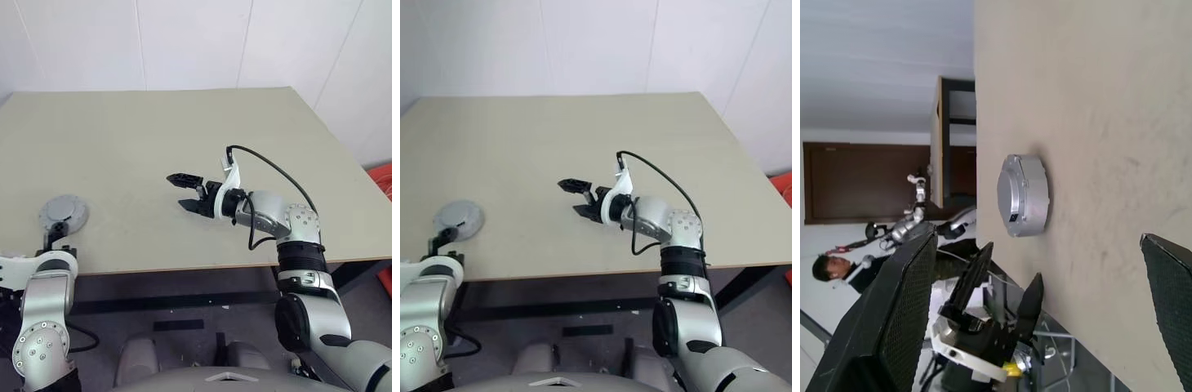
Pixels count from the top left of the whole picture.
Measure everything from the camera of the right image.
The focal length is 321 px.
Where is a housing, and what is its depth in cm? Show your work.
Location: (1023, 196)
Opposite edges: (1023, 154), (1023, 236)
Apparent size = 236 − 154 = 82 px
Physical size ≈ 8.7 cm
Depth = focal length × physical size ÷ apparent size = 321 × 8.7 ÷ 82 = 34.1 cm
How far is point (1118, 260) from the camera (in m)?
0.22
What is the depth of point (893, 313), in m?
0.07
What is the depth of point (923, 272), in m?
0.09
